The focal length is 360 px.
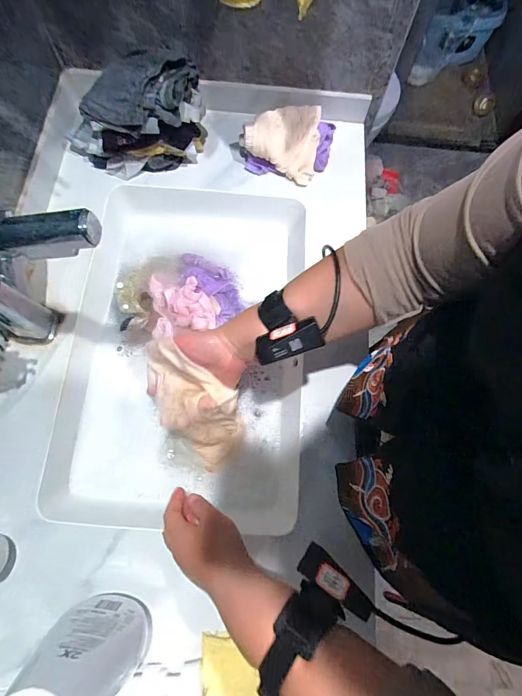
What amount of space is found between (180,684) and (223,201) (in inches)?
26.68

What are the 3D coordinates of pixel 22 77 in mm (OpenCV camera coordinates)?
(-347, -394, 521)

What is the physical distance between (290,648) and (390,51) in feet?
2.575

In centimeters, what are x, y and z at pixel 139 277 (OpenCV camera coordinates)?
(-21.3, -12.4, 62.9)

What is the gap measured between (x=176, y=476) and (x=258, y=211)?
1.543ft

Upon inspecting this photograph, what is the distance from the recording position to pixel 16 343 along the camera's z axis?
0.523m

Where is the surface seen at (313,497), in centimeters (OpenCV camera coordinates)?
(7.1, 20.1, 48.3)

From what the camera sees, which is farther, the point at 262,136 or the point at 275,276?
the point at 275,276

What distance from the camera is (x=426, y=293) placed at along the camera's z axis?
1.147 feet

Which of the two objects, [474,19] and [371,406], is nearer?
[371,406]

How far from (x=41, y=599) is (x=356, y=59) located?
896 millimetres

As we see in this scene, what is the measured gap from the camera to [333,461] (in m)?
0.495

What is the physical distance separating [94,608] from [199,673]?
0.143m

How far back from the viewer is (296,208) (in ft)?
2.088

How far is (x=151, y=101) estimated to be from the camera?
0.517m

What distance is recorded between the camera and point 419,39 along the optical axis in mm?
1534

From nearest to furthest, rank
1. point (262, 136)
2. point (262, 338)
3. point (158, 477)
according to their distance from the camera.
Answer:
point (262, 338), point (158, 477), point (262, 136)

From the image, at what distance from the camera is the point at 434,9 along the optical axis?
5.109ft

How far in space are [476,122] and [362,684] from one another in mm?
2254

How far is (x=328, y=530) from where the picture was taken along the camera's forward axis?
0.467m

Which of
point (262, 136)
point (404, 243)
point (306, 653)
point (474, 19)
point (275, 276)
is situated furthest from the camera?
point (474, 19)

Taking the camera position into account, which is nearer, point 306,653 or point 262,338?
point 306,653

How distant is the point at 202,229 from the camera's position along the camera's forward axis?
683mm
